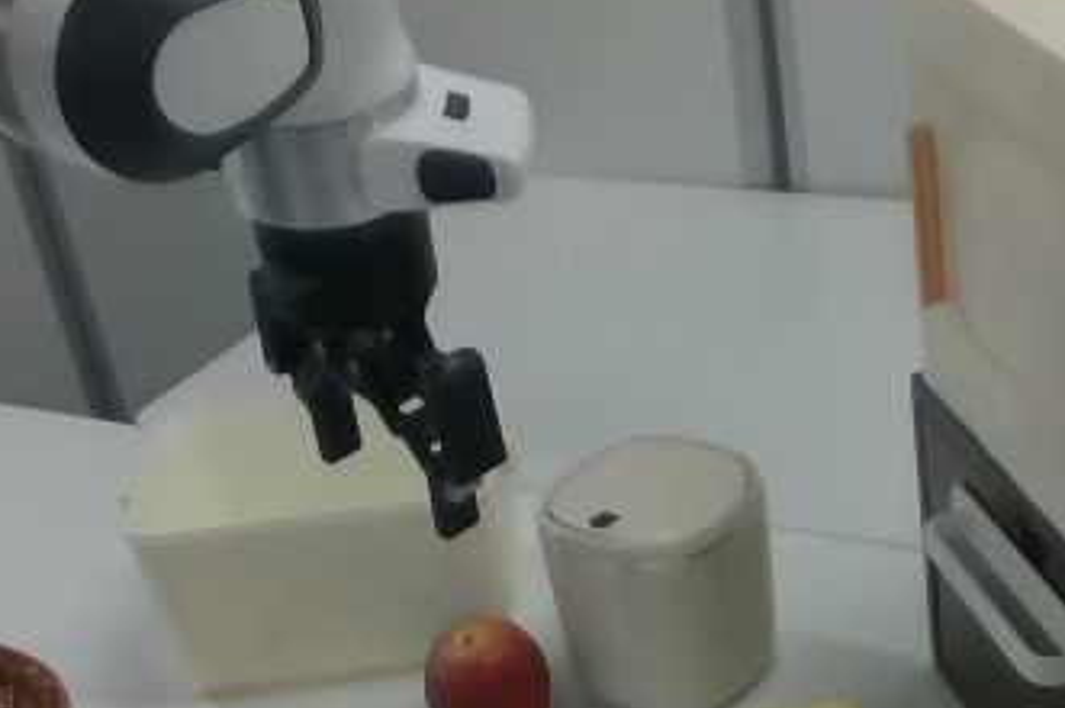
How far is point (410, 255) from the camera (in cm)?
84.2
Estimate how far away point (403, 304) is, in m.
0.849
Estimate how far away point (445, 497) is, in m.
0.903
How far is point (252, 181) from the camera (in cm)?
79.9
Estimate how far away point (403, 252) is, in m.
0.837
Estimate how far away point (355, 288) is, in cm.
83.3
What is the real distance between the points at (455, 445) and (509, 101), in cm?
14.9
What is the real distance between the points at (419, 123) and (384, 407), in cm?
13.7
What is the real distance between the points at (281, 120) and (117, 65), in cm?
10.9
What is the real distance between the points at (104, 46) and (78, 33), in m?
0.009
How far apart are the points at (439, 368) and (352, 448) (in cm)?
14.7
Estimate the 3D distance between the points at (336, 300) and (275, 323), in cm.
10.1
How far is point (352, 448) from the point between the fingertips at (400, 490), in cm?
4.4
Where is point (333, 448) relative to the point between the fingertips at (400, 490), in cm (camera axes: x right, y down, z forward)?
-3.6, -2.2, 1.6
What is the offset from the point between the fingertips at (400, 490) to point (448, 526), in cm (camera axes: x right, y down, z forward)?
2.8, 1.9, -3.7
